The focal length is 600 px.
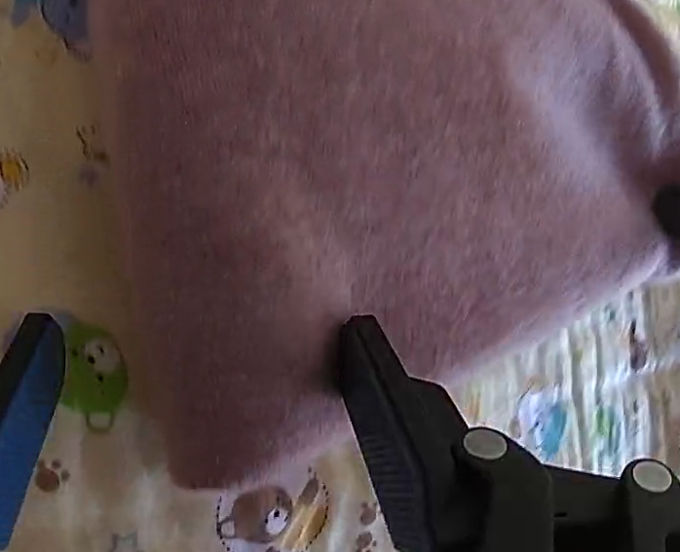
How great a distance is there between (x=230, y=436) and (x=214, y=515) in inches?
1.47

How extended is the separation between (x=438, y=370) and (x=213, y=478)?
0.061 m

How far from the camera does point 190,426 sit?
4.29 inches

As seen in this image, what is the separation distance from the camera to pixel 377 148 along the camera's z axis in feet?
0.383

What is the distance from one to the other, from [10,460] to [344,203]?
7.5 cm

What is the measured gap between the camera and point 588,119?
0.164 metres

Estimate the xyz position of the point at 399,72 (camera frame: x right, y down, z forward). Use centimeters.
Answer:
(1.3, -3.9, 11.4)

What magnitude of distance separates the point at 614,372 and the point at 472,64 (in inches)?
7.25

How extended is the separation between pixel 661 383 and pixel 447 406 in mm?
238

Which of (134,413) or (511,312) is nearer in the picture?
(134,413)

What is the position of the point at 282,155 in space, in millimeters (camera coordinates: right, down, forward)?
(-10, -21, 105)

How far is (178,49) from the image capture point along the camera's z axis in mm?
94

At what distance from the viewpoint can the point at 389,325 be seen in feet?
0.424

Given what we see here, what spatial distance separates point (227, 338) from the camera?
10.6 centimetres

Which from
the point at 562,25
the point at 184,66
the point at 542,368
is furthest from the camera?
the point at 542,368

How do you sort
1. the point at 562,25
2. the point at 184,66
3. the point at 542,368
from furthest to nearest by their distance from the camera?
1. the point at 542,368
2. the point at 562,25
3. the point at 184,66

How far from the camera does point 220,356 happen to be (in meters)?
0.106

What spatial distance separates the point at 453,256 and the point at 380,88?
45 millimetres

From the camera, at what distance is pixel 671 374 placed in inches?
11.13

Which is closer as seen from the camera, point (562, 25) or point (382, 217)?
point (382, 217)

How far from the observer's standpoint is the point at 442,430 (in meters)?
0.091

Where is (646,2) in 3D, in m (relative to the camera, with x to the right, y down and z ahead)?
(0.233, -0.179, 0.362)

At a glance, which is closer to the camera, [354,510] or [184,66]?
[184,66]
